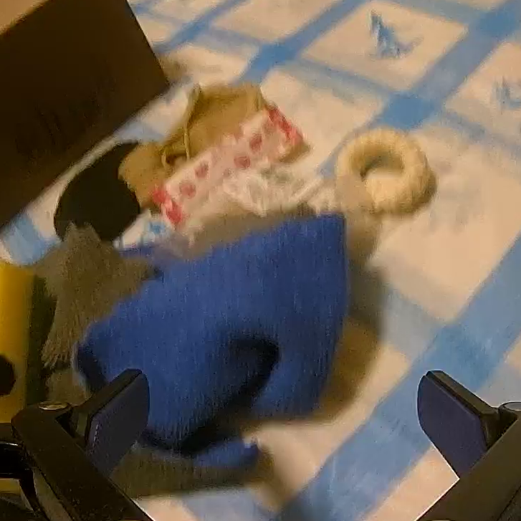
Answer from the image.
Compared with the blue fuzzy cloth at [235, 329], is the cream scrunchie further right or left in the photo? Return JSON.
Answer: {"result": "right"}
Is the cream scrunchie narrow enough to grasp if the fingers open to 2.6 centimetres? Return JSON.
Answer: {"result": false}
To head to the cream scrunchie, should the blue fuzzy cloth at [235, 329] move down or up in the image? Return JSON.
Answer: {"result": "up"}
